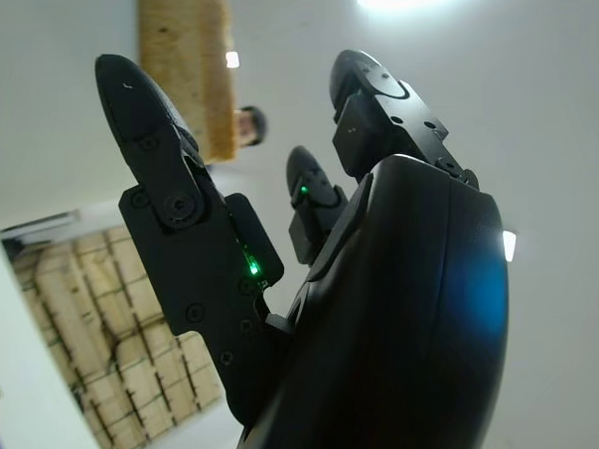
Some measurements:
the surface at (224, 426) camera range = 3.54 meters
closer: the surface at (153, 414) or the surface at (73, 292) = the surface at (73, 292)
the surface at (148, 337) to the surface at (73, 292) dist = 1.01 meters
